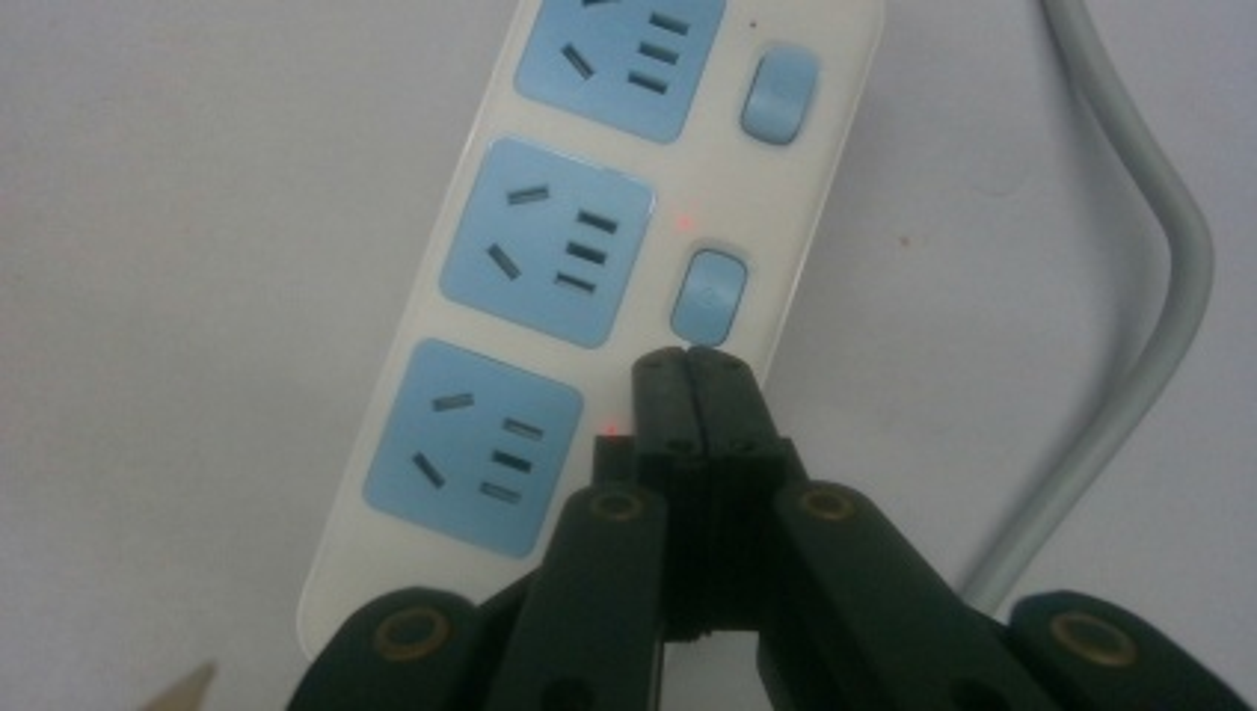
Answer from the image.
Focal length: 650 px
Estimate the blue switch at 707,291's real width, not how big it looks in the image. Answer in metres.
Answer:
0.011
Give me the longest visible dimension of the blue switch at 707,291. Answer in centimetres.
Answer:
1.8
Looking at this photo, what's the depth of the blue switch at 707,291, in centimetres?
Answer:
12.4
